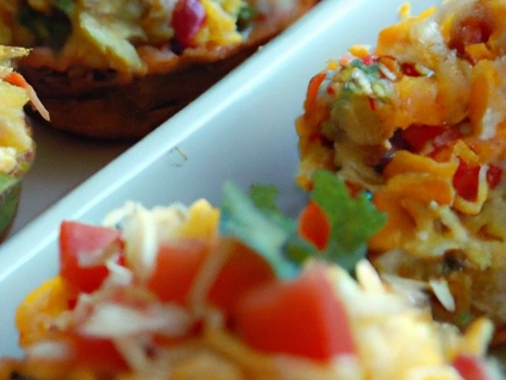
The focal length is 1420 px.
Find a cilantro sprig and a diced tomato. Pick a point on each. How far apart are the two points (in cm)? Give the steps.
Cilantro sprig: pixel (283, 230), depth ≈ 23.6 cm
Diced tomato: pixel (297, 318), depth ≈ 22.0 cm
Offset across the image ≈ 1.2 cm
Depth offset = 23.6 - 22.0 = 1.6 cm
Distance = sqrt(offset across the image^2 + depth offset^2) = sqrt(1.2^2 + 1.6^2) = 2.0 cm
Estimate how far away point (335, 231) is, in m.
0.248
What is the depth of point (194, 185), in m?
0.315
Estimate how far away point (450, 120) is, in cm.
29.5
